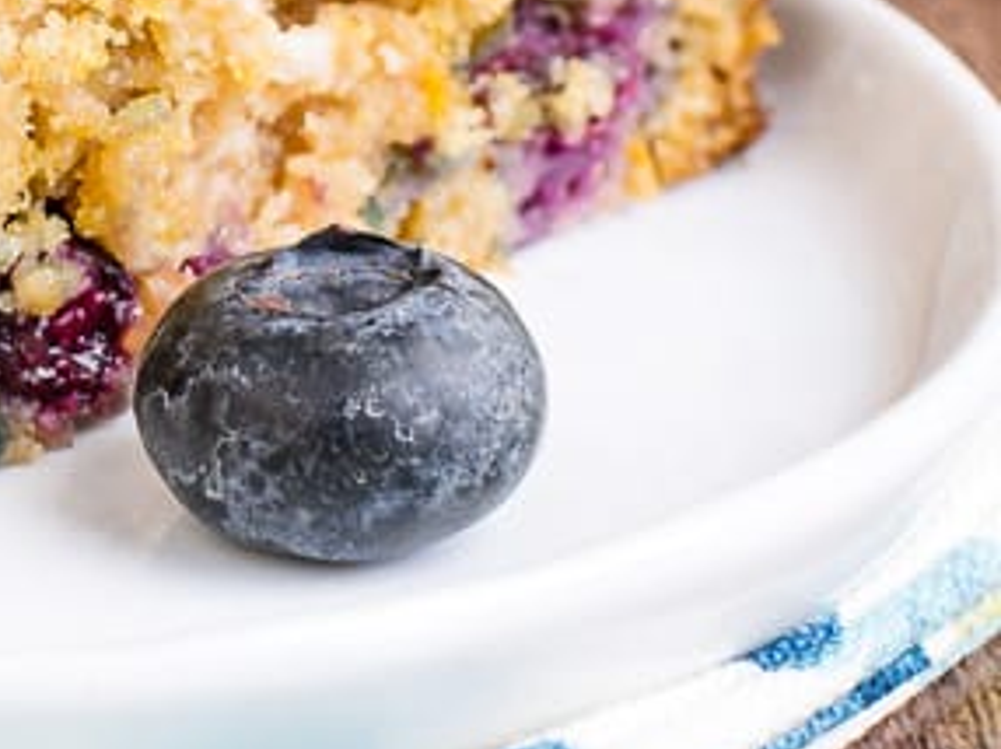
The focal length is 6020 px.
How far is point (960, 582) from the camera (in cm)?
26.9
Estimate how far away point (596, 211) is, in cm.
30.7
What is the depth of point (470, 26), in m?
0.305
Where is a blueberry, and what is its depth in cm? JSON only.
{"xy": [341, 397], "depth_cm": 26.1}
